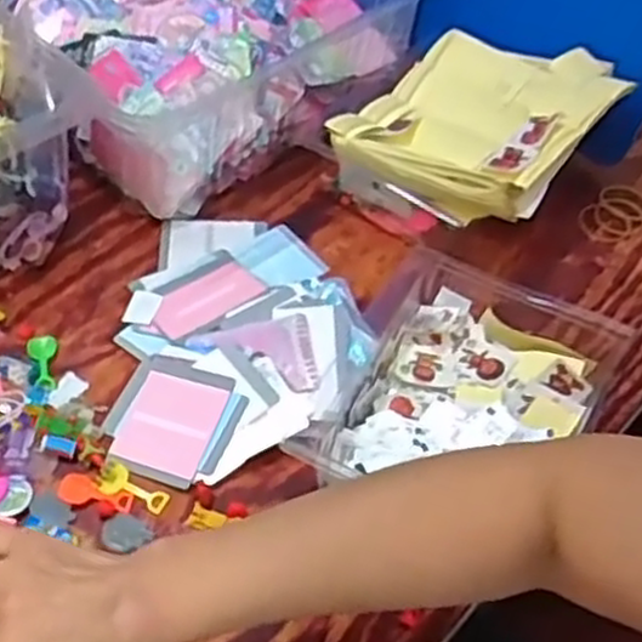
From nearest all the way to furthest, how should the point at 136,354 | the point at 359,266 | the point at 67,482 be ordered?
the point at 67,482 < the point at 136,354 < the point at 359,266

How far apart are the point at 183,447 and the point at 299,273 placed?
0.177 metres

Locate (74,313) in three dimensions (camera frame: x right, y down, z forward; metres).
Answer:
(-0.188, -0.006, 0.651)

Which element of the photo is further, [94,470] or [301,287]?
[301,287]

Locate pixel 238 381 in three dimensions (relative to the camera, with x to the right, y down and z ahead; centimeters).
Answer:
(-5.8, 4.2, 60.0)

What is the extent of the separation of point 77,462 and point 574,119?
0.449 m

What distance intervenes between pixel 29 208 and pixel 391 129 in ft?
0.975

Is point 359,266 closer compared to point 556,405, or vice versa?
point 556,405

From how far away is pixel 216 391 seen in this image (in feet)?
1.955

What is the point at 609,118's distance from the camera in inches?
28.91

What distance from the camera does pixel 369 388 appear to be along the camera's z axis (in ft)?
2.001

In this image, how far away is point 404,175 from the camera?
68.0 centimetres

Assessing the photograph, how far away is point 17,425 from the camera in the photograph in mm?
559

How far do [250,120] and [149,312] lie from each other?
17.9 centimetres

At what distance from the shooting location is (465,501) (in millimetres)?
421

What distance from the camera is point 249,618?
0.417m

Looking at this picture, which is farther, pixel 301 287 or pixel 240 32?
pixel 240 32

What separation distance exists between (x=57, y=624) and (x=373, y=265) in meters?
0.405

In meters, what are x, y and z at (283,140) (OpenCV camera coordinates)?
(-0.034, -0.152, 0.753)

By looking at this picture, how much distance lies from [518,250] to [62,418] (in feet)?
1.263

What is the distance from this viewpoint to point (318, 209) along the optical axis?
753 mm

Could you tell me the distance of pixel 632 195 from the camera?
79.3 cm

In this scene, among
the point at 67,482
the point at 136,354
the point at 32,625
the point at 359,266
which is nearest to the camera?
the point at 32,625
